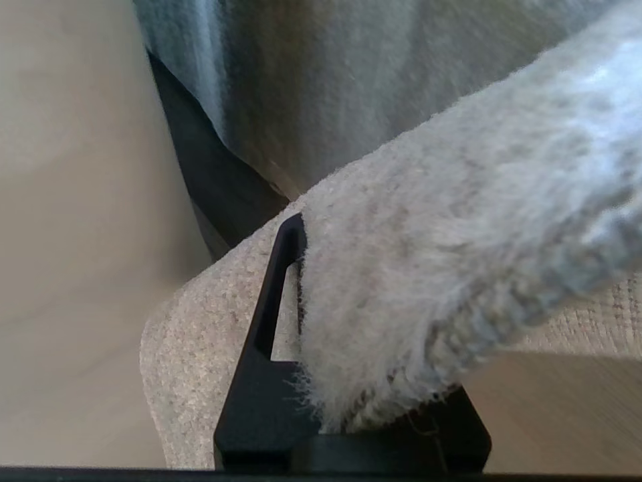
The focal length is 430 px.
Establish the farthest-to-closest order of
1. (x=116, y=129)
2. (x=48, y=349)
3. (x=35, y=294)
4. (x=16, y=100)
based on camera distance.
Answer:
(x=48, y=349), (x=35, y=294), (x=116, y=129), (x=16, y=100)

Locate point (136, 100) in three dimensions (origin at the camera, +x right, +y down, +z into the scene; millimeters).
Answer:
(-78, -59, 176)

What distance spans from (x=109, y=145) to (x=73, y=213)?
40 millimetres

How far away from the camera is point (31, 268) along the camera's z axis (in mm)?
203

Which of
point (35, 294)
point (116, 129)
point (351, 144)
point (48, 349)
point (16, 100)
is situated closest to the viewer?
point (16, 100)

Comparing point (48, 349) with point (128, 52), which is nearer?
point (128, 52)

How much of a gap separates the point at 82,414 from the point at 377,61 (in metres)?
0.350

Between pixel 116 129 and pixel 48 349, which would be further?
pixel 48 349

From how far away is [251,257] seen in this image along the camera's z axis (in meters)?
0.157

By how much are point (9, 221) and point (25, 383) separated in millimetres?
145

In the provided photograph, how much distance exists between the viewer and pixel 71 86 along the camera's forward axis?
0.507 ft

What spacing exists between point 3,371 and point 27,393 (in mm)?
40

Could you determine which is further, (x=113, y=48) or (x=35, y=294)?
(x=35, y=294)

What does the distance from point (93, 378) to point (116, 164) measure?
200mm

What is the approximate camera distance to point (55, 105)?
156mm

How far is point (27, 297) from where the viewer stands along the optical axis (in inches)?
8.48

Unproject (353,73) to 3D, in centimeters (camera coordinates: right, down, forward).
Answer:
(2.1, -11.3, 29.3)

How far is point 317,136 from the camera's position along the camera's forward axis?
0.368 m

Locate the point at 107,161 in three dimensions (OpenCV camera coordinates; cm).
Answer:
(-9.6, -3.6, 18.7)

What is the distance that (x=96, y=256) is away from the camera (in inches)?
8.88

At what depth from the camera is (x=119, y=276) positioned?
0.248 meters

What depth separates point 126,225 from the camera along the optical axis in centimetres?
22.3
